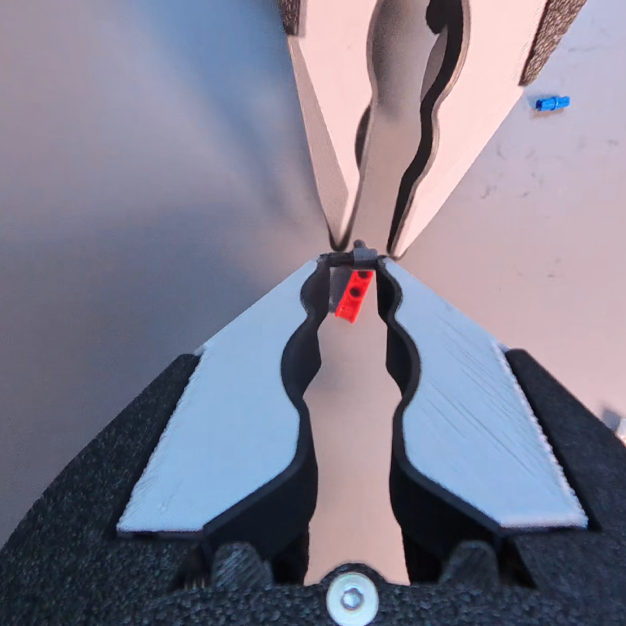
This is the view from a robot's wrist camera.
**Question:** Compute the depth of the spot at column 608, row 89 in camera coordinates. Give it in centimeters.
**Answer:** roughly 19.9 cm

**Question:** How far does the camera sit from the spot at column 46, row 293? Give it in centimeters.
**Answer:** roughly 18.0 cm

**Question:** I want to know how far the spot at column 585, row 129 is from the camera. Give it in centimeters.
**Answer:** roughly 19.5 cm

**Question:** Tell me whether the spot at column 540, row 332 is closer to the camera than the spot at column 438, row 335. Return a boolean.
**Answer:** false

